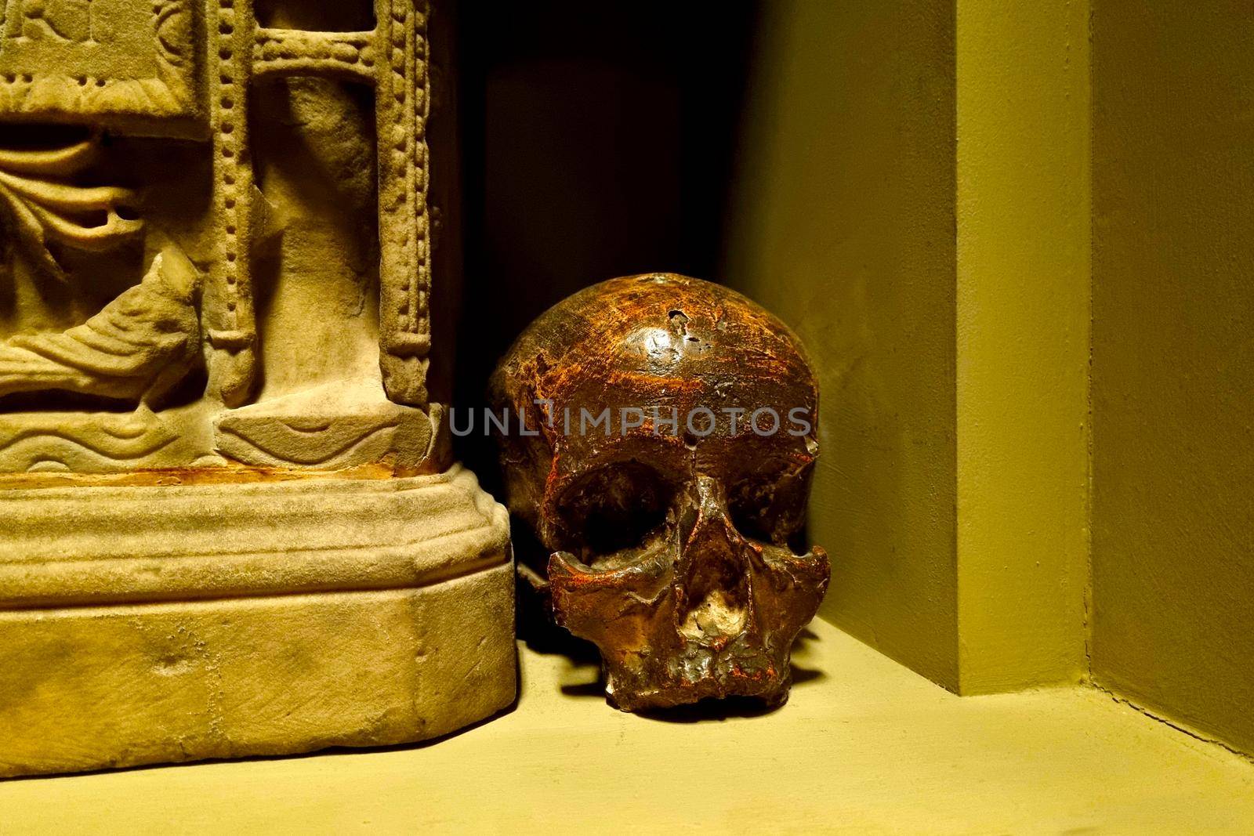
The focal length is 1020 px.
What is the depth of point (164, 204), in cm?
41.4
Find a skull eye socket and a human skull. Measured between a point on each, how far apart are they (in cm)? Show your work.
Skull eye socket: pixel (614, 509), depth ≈ 43.3 cm
Human skull: pixel (668, 484), depth ≈ 42.4 cm
Offset in the image plane ≈ 2.6 cm
Depth offset = 43.3 - 42.4 = 0.9 cm
Straight-line distance = sqrt(offset in the image plane^2 + depth offset^2) = sqrt(2.6^2 + 0.9^2) = 2.8 cm
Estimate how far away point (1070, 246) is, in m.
0.438
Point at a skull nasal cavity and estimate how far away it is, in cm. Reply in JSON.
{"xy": [714, 588], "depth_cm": 41.4}
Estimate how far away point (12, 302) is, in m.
0.413
